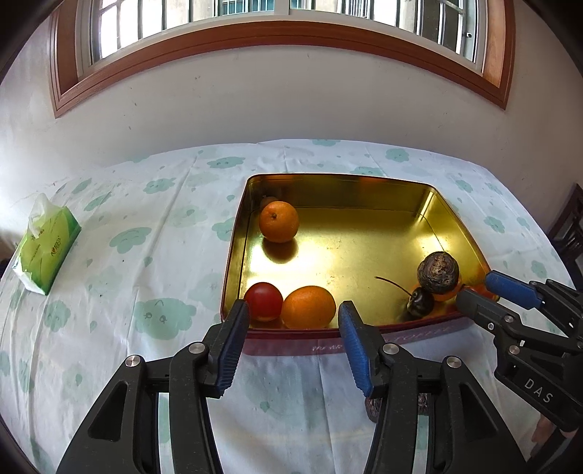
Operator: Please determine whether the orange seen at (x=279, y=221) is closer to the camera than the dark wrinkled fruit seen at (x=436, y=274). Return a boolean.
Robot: false
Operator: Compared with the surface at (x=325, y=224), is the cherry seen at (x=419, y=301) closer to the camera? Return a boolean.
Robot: true
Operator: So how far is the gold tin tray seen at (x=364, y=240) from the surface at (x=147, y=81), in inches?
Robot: That's roughly 24.9 inches.
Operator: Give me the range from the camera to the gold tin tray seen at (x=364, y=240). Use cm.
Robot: Its depth is about 24.2 centimeters.
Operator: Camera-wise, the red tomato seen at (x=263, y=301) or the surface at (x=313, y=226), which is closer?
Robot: The red tomato seen at (x=263, y=301), it seems.
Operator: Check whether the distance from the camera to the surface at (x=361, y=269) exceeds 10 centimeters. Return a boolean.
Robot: true
